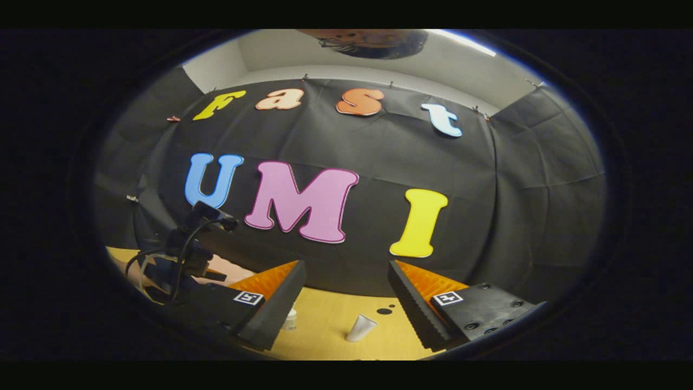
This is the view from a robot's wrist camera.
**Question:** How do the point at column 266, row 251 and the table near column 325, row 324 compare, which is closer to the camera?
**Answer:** The table near column 325, row 324, by the look of it.

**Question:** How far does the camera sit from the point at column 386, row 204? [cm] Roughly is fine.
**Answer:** Looks like 54 centimetres.

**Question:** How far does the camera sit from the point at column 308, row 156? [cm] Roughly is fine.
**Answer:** It's 54 centimetres away.

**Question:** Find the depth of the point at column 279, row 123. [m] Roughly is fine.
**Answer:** 0.55 metres, roughly.

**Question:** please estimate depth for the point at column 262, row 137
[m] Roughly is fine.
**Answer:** That's 0.55 metres.

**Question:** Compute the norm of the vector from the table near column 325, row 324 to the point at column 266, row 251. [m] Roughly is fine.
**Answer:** Somewhere around 0.37 metres.

